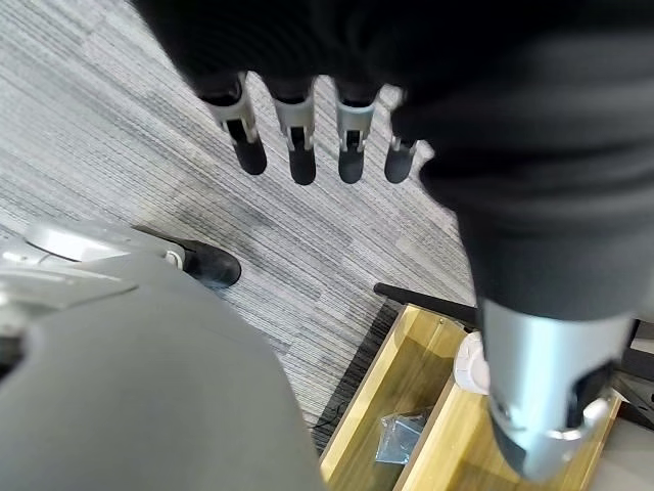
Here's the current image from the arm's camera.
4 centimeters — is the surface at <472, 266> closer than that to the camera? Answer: no
